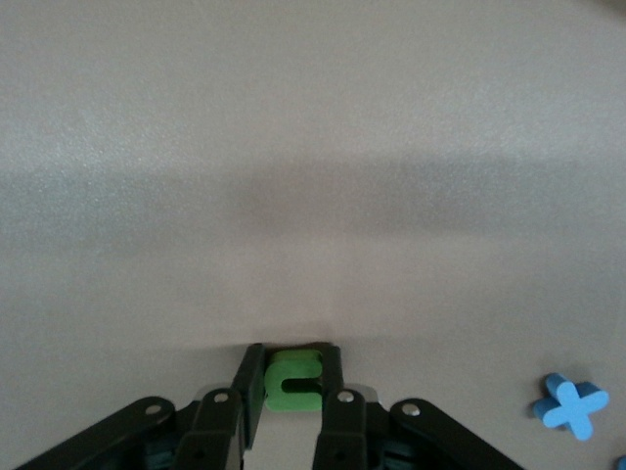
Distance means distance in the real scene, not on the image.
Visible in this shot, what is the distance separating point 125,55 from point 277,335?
0.397 ft

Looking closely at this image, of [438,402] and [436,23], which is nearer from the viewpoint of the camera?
[436,23]

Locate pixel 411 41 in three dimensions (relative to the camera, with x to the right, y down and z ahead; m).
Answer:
(0.036, -0.075, 0.142)

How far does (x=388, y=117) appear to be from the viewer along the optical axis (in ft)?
0.480

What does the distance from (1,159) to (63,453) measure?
0.110 m

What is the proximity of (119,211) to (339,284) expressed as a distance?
3.57 inches

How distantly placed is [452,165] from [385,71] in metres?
0.045

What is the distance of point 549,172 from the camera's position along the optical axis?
153 millimetres

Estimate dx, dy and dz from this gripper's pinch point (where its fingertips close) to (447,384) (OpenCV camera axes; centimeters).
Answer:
(6.8, 0.1, 0.1)

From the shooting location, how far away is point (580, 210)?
0.514 feet

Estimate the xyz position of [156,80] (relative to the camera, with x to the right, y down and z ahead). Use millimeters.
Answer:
(-59, -58, 139)

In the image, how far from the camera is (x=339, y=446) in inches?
3.47

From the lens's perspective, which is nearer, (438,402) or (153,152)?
(153,152)

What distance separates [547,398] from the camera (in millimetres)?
169

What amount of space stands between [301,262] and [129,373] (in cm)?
8.5

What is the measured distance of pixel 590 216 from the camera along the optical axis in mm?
157

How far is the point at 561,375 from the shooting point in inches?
6.62

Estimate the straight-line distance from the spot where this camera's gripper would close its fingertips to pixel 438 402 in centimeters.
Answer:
6.5

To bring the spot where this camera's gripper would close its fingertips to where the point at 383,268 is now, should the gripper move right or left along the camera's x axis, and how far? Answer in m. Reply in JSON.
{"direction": "right", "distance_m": 0.038}

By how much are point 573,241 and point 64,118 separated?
0.683ft

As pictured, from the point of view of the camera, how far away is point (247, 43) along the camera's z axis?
0.139 m

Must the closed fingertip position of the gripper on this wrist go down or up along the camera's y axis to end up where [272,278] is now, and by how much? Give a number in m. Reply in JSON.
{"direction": "up", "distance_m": 0.046}

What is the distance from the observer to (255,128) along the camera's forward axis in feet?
0.472

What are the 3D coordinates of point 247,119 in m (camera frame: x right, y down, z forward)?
(-0.026, -0.045, 0.143)
